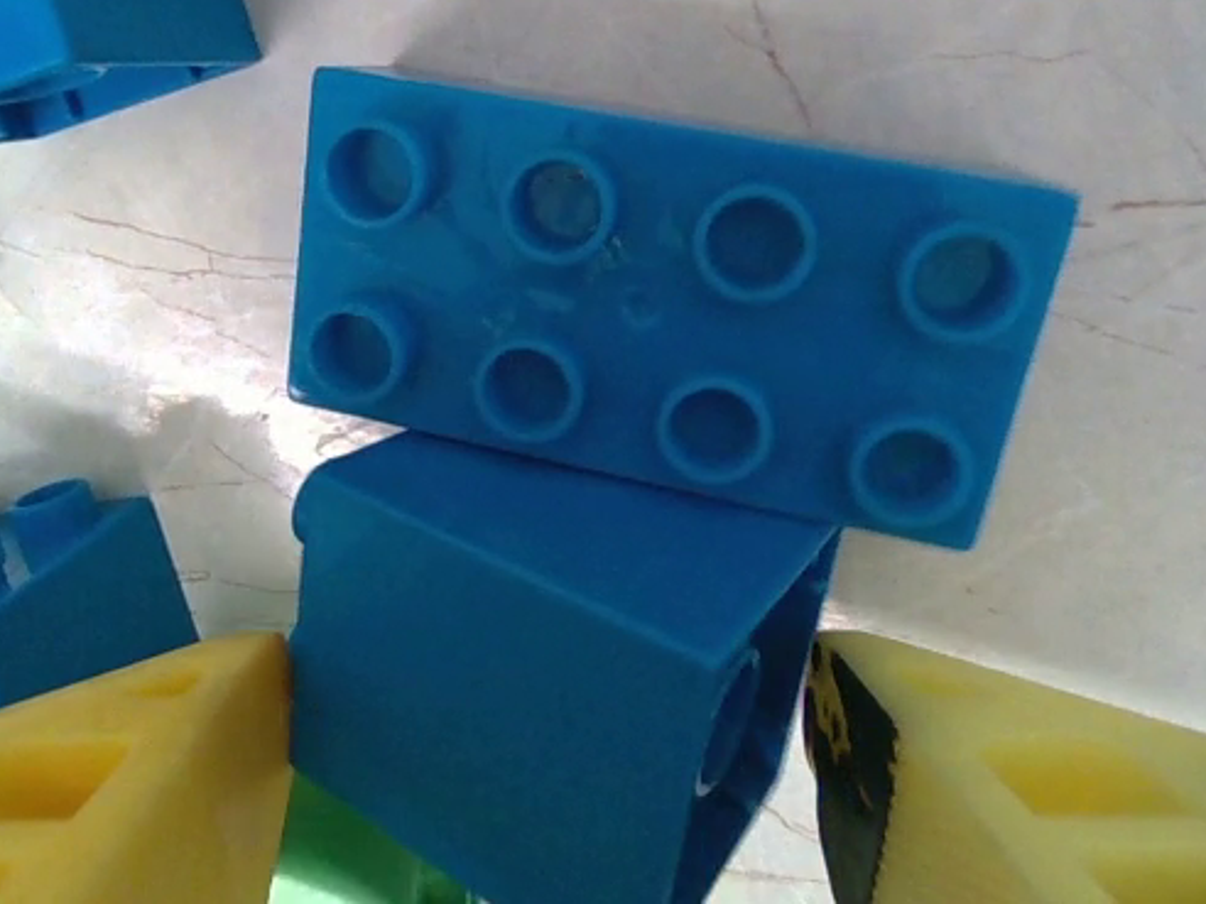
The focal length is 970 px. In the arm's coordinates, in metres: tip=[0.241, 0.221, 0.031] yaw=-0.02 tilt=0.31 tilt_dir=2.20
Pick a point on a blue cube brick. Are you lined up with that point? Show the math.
Blue cube brick: pixel (552, 657)
Spot straight below the gripper: (548, 682)
Gap right in the image ~ 0.004 m
Gap up in the image ~ 0.013 m
Image right, in the arm's axes = (cos(yaw), sin(yaw)) = (cos(-0.02), sin(-0.02)) = (1.000, -0.020)
Image up, in the arm's axes = (-sin(yaw), cos(yaw)) = (0.020, 1.000)
Move = gap right * image right + gap up * image up = 0.004 * (1.000, -0.020) + 0.013 * (0.020, 1.000) = (0.004, 0.013) m
New position = tip + move = (0.241, 0.221) + (0.004, 0.013) = (0.245, 0.234) m
Length of the move = sqrt(0.004**2 + 0.013**2) = 0.014 m
Lined up (within 0.02 m)? 0.014 < 0.02, so yes
